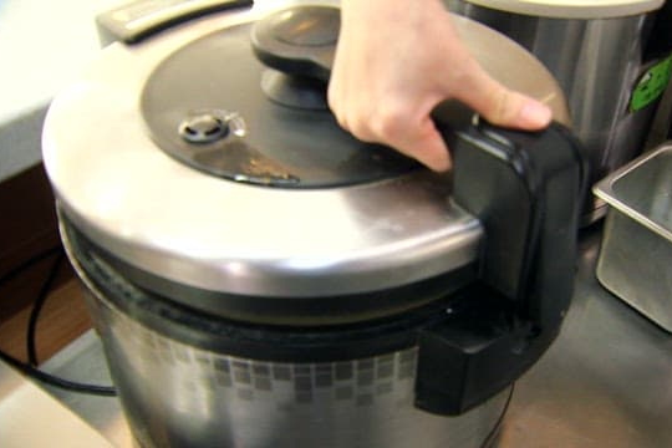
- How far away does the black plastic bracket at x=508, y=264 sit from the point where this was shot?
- 72.3 cm
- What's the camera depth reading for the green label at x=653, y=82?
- 109.4 cm
